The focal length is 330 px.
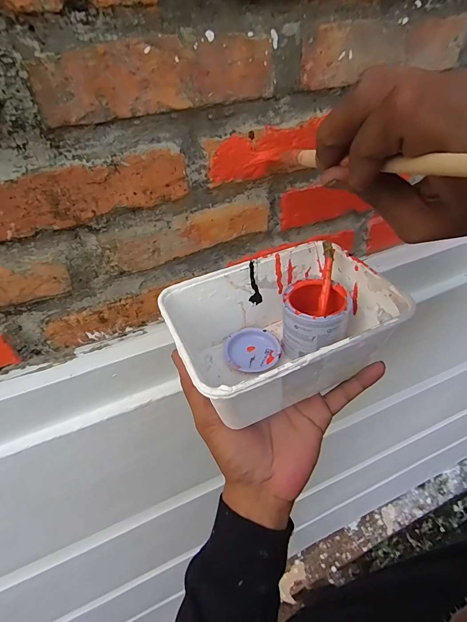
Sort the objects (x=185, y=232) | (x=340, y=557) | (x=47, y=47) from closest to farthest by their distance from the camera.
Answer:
(x=47, y=47) < (x=185, y=232) < (x=340, y=557)

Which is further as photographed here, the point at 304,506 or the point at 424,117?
the point at 304,506

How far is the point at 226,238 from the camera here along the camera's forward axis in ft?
1.052

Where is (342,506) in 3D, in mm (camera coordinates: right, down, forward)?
(442, 796, 1362)

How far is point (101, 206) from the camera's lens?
10.06 inches

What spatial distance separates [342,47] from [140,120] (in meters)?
0.164

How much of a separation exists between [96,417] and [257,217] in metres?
0.261

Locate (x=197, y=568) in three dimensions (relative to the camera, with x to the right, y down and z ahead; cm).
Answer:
(-3.1, 22.3, 29.0)

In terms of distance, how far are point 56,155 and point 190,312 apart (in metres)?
0.153

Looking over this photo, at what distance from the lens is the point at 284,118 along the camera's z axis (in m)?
0.276

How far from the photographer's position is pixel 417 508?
1.374 m

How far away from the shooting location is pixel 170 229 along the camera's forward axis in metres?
0.291

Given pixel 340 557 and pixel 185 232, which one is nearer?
pixel 185 232

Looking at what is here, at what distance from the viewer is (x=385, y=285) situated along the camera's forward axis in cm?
26.9

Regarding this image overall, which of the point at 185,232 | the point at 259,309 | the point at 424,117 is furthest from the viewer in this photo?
the point at 259,309

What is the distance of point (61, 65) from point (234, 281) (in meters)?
0.189

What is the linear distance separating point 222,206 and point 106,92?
12.2cm

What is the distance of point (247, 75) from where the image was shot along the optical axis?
9.50 inches

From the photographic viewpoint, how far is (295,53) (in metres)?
0.245

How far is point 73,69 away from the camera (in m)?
0.201

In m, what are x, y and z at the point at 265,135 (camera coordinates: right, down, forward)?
(0.026, -0.144, 0.275)

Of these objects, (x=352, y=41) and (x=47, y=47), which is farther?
(x=352, y=41)

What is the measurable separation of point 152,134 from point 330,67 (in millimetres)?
147
